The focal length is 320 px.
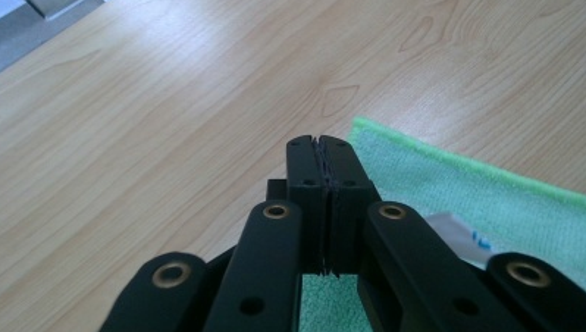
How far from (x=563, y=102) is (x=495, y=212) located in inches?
3.12

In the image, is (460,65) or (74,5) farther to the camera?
(74,5)

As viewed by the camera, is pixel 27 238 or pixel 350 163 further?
pixel 27 238

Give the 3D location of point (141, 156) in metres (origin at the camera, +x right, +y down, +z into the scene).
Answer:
(-0.094, -0.006, 0.199)

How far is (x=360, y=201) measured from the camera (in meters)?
0.087

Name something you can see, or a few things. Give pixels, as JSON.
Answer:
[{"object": "white label", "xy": [461, 234]}]

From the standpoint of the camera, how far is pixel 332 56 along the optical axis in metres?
0.210

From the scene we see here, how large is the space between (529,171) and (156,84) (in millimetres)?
232

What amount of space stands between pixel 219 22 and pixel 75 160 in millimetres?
138

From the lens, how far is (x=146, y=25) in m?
0.249

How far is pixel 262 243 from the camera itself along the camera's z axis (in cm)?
6.8

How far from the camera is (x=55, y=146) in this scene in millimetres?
212

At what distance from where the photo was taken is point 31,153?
212 millimetres

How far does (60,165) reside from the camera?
0.205m

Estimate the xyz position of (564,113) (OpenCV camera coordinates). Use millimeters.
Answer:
(148, -28, 172)

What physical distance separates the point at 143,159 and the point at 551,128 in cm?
23.4

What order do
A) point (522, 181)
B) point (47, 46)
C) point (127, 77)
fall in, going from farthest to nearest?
point (47, 46) → point (127, 77) → point (522, 181)

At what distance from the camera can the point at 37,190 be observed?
0.199m
